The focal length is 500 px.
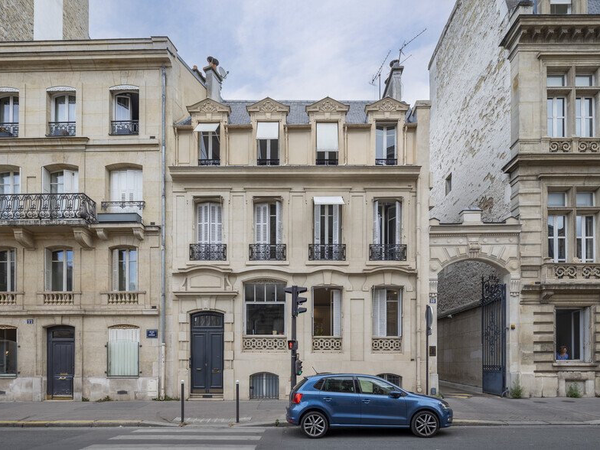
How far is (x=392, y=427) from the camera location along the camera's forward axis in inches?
457

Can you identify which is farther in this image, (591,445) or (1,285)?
(1,285)

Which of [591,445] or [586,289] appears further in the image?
[586,289]

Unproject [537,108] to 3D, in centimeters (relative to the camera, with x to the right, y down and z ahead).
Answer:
(858, -421, 1800)

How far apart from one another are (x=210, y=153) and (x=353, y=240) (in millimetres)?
6201

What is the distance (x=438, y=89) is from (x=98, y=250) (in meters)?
21.7

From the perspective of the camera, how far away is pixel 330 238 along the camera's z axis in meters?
18.1

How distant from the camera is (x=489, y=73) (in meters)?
21.8

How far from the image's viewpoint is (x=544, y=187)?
58.2ft

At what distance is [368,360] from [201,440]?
766 cm

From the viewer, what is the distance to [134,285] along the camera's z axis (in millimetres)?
18016

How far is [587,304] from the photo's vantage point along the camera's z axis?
1750 cm

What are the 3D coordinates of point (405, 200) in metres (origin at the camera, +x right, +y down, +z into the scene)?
(3.77, -0.89, 17.83)

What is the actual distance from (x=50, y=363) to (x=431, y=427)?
527 inches

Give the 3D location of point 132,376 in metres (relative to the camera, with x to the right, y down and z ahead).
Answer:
(-5.89, 5.33, 17.38)

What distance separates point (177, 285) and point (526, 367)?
12536mm

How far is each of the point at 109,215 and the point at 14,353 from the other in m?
6.03

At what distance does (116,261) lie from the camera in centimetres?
1807

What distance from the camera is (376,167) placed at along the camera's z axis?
17553mm

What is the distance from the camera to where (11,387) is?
17313 mm

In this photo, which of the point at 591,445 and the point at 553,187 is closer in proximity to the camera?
the point at 591,445
